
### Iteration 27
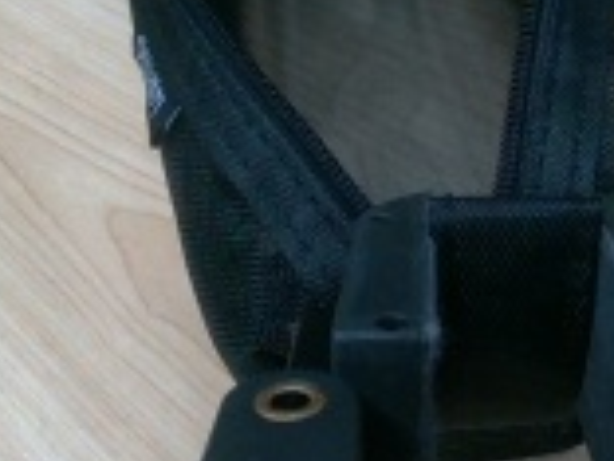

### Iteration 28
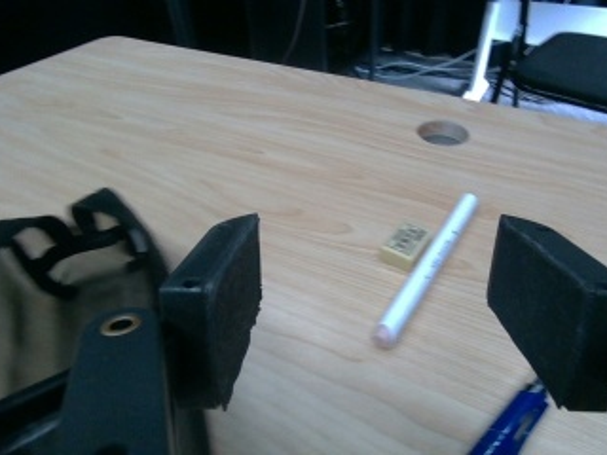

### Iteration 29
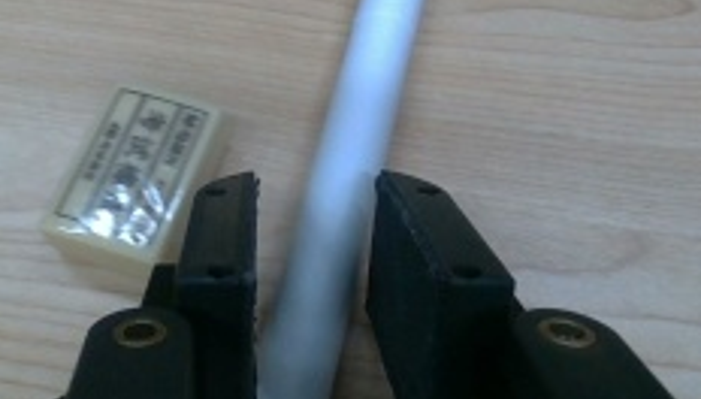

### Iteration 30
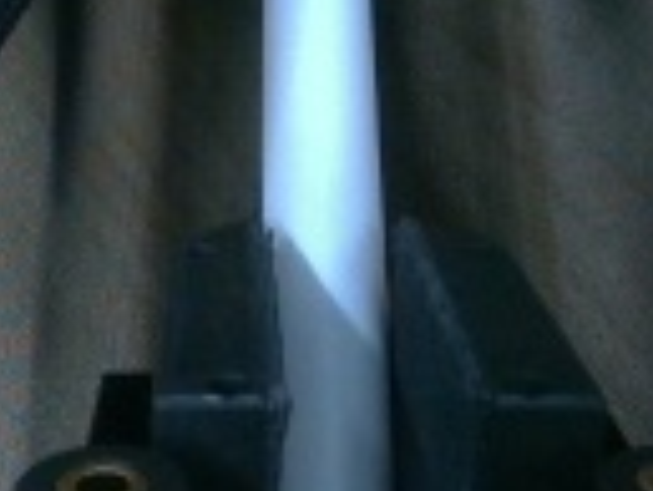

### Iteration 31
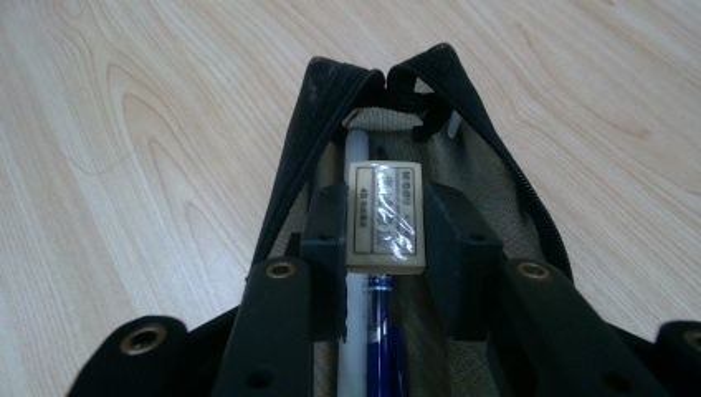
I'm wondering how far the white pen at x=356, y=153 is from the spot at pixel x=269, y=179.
5.0 centimeters

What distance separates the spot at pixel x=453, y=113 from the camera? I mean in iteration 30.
16.6 centimeters

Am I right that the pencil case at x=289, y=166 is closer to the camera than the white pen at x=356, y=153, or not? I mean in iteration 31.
yes

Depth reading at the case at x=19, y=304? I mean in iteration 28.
23.5 centimeters

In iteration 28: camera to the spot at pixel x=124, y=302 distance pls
26.3 centimeters

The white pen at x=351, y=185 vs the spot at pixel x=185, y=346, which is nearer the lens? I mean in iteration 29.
the spot at pixel x=185, y=346

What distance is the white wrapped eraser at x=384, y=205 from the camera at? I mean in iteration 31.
11.2 centimeters

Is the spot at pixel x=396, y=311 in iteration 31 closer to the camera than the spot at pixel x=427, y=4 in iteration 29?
no

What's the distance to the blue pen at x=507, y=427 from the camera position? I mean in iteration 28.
17.9 centimeters

